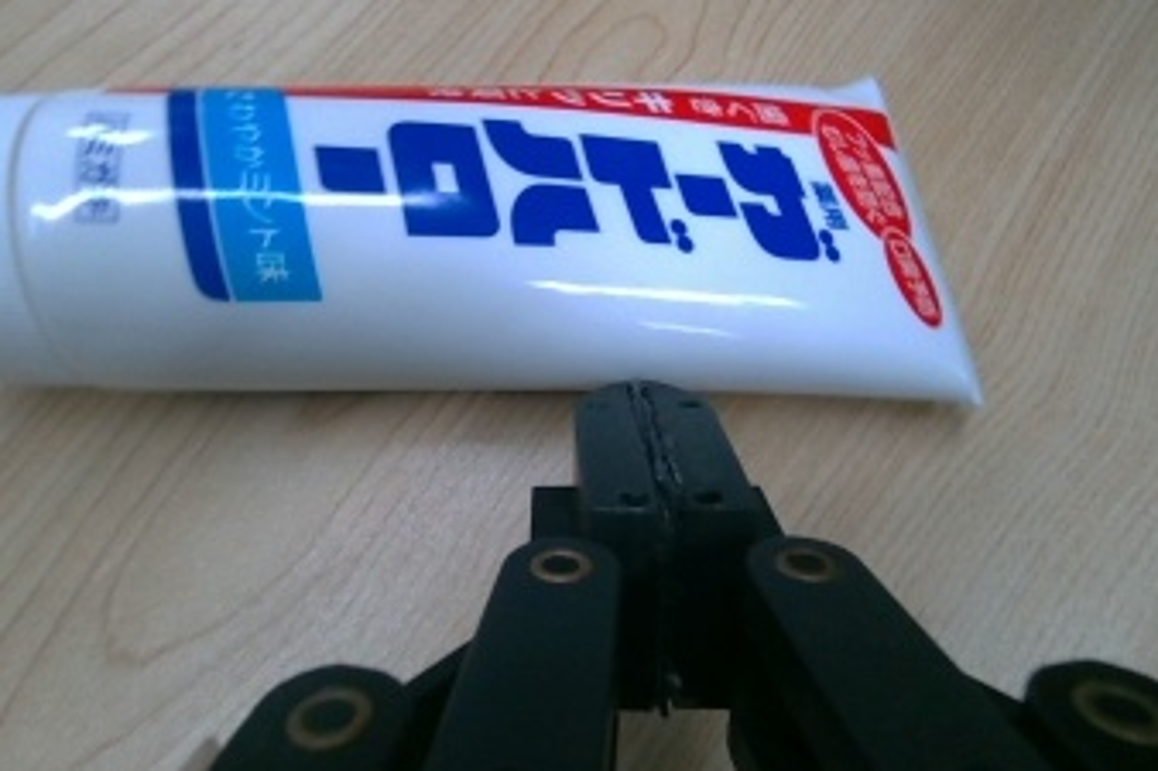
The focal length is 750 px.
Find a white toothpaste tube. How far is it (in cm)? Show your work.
Position in the image: (539, 238)
Endpoints: (403, 389), (408, 91)
Size in the image = √((408 - 403)² + (389 - 91)²) = 298 px
True size ≈ 4.0 cm
Depth = focal length · true size / size in the image = 750 · 4.0 / 298 = 10.1 cm
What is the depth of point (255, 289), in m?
0.092
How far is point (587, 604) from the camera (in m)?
0.066
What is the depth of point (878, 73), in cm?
14.3
